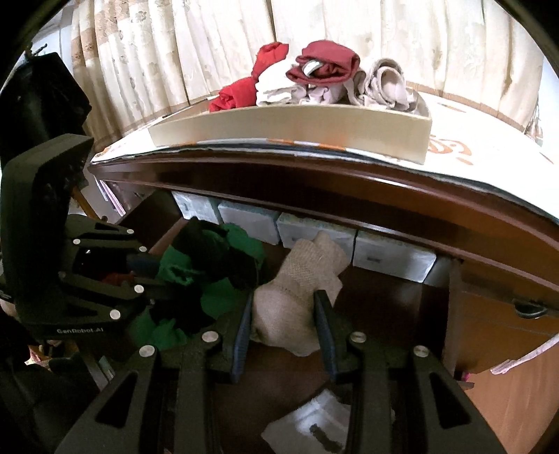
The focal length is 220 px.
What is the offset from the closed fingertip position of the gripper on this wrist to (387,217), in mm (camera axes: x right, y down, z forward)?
(70, -52, 3)

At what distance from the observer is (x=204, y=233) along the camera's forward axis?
0.139 metres

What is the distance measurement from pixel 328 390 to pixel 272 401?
0.056 meters

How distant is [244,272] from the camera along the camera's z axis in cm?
14.3

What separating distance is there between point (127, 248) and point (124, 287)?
4.4 cm

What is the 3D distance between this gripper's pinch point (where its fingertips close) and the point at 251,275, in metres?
0.029

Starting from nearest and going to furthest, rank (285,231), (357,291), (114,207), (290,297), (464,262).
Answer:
(290,297)
(464,262)
(357,291)
(285,231)
(114,207)

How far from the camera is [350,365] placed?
64mm

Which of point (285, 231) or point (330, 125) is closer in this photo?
point (330, 125)

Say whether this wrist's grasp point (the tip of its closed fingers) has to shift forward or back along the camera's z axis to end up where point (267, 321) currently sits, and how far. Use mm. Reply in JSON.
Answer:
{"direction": "back", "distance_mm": 29}

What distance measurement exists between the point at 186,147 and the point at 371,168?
0.177m

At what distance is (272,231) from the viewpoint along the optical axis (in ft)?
0.907

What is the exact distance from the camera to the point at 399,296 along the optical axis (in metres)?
0.213

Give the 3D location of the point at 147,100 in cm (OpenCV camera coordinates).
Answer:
(-68.6, -71.3, 75.2)

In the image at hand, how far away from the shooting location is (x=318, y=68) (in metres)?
0.164

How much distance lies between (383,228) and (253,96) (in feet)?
0.880

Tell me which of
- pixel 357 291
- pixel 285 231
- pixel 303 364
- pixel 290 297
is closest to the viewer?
pixel 290 297

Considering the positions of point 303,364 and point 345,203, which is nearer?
point 345,203

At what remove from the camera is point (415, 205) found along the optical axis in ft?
0.359

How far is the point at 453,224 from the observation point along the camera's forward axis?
105mm

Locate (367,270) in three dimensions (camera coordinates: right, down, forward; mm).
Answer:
(103, 36, 244)

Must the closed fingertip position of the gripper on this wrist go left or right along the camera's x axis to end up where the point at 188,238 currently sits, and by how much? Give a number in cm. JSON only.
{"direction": "left", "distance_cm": 6.5}

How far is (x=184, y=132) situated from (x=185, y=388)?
217 millimetres

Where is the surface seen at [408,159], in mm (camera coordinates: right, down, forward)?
(77, -50, 107)

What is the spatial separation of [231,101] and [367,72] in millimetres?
189

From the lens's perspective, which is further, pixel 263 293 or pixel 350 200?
pixel 350 200

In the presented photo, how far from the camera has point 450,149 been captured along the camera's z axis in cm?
12.0
